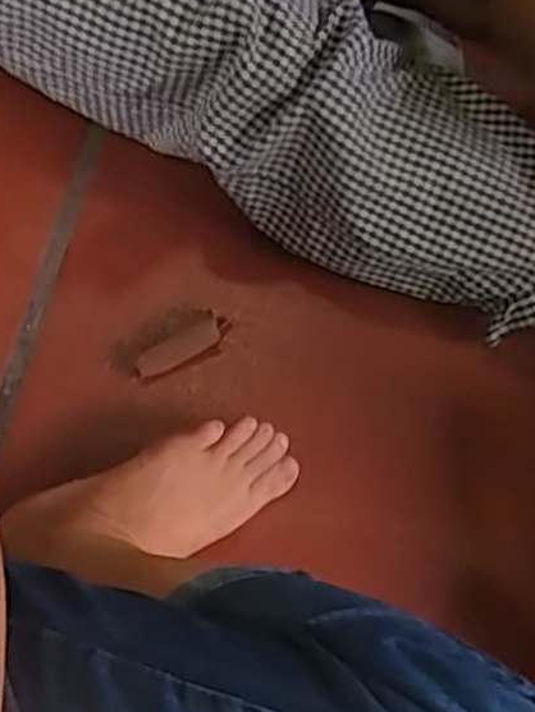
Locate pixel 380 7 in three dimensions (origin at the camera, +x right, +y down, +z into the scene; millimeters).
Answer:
(93, -285, 680)

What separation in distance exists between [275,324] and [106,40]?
0.761ft

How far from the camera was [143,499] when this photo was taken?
1.732 ft

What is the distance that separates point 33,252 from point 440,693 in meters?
0.50

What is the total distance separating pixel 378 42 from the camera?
1.815 ft

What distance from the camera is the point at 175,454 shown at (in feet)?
1.77

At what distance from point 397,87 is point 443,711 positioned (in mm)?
439

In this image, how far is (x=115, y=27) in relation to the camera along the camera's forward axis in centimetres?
55.1

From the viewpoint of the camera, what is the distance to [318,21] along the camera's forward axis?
56.0 cm

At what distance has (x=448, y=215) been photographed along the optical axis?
57.8 centimetres

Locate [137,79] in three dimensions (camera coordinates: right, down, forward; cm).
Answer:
(-9.1, -19.3, 58.3)

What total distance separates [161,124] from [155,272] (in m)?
0.11

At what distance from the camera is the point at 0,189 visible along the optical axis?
26.00 inches

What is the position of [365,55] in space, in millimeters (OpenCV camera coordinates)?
(65, -198, 548)

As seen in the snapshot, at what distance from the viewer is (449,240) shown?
1.906 ft

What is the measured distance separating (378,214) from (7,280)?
0.29 metres

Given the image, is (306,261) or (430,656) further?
(306,261)

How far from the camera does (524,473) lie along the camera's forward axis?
0.59 meters

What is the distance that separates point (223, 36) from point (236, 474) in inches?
11.30

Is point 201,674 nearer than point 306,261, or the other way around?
point 201,674
